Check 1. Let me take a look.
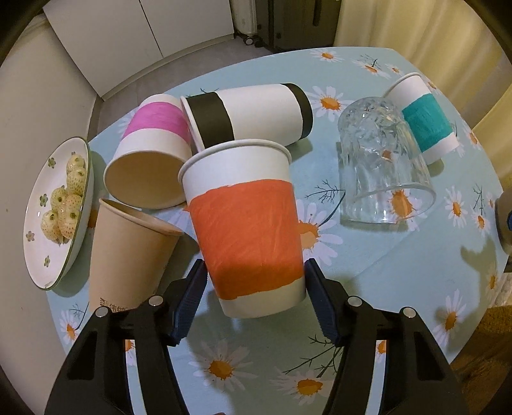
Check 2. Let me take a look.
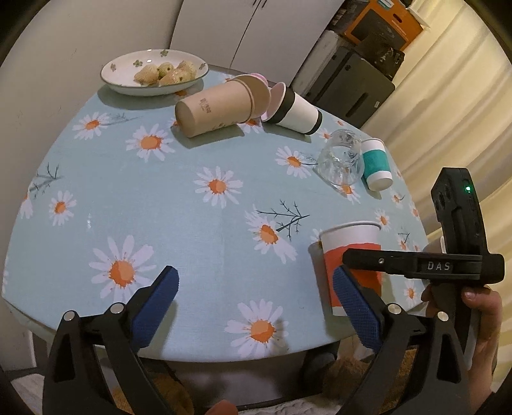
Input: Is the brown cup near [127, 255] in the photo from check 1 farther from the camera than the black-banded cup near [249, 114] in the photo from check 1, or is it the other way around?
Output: black-banded cup
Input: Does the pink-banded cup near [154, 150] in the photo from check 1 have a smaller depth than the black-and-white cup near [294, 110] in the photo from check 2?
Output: yes
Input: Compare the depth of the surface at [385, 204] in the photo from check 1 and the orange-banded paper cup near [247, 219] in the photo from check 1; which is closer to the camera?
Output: orange-banded paper cup near [247, 219] in the photo from check 1
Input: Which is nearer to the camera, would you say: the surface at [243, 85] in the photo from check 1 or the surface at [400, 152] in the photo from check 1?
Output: surface at [400, 152] in the photo from check 1
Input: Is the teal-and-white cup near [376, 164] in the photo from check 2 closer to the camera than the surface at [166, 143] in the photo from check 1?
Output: no
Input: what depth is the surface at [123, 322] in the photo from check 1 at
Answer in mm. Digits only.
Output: 63
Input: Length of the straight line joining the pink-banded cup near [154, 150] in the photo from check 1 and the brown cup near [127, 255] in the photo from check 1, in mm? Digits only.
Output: 66
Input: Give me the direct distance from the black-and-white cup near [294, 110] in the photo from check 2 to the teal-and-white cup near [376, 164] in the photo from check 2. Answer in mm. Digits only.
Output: 187
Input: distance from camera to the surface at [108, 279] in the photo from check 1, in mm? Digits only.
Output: 95
